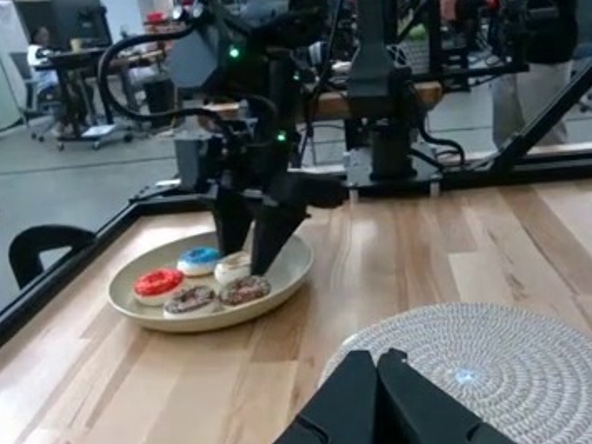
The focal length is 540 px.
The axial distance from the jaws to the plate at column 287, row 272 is 0.421 meters.
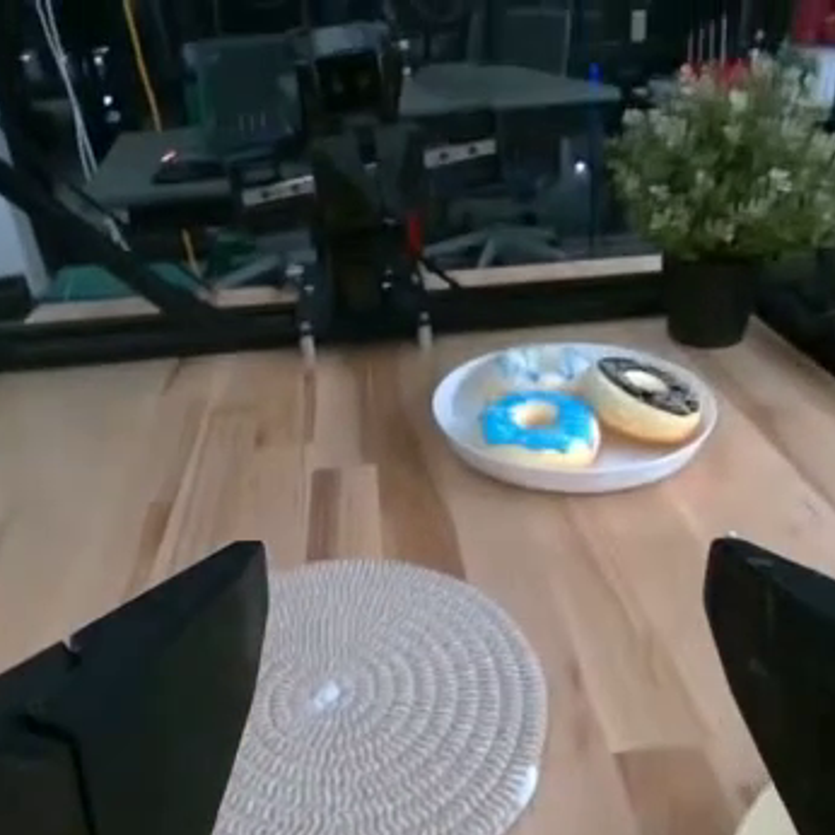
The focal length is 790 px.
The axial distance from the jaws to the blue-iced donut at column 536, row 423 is 0.383 meters.
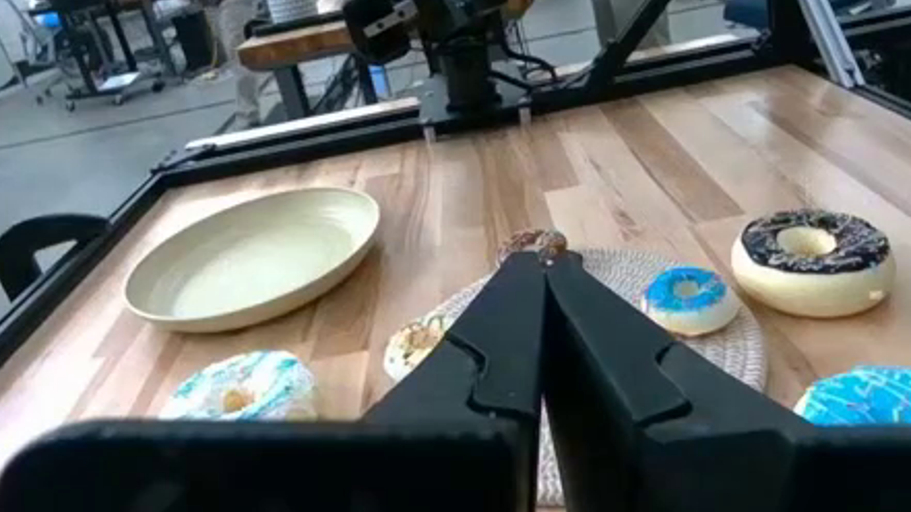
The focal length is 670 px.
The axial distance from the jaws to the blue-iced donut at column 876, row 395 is 0.134 meters.
